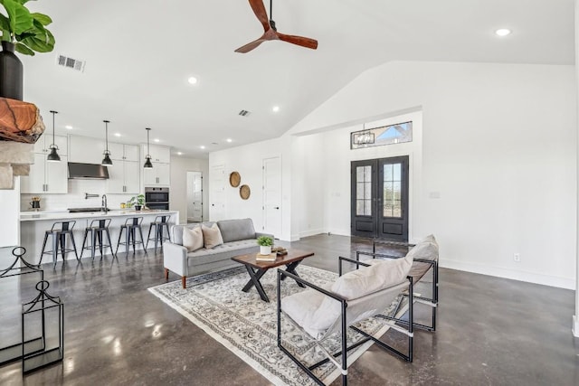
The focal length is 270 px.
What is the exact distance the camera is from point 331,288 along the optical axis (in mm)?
1907

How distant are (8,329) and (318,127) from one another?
578cm

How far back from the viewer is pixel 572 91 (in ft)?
12.0

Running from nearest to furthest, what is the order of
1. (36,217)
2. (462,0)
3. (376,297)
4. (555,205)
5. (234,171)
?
(376,297)
(462,0)
(555,205)
(36,217)
(234,171)

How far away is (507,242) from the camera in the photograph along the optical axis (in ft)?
13.7

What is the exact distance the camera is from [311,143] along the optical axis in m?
8.34

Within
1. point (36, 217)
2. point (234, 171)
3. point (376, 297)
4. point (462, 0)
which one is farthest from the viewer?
point (234, 171)

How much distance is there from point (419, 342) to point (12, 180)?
291 cm

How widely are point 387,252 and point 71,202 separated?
8207 millimetres

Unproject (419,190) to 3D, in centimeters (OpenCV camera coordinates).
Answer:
(331, -7, 689)

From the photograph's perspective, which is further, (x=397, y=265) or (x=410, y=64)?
(x=410, y=64)

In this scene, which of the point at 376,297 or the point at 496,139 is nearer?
the point at 376,297

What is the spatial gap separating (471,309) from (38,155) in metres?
9.37

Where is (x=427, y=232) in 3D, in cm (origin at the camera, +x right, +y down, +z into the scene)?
(251, 73, 492)

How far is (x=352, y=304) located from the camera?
176cm

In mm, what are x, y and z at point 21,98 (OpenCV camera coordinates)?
(-821, -288, 826)

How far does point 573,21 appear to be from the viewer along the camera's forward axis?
2658mm

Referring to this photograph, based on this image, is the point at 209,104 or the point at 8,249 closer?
the point at 8,249

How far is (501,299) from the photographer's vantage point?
3336 millimetres

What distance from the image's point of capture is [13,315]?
288 cm

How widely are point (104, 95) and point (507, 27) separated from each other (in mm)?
5971

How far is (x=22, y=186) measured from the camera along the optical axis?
6508mm

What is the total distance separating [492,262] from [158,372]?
4.76 metres
